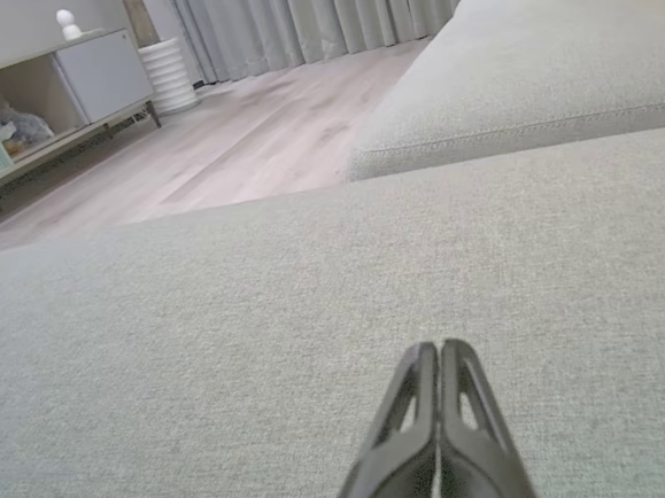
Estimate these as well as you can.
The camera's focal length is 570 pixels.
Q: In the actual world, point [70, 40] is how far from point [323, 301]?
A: 2.88m
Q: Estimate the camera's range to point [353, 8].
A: 3.70m
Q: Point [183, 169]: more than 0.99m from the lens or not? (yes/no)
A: yes
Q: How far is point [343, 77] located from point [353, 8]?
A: 0.82m
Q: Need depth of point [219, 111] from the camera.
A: 3.21m
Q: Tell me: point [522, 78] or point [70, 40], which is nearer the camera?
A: point [522, 78]
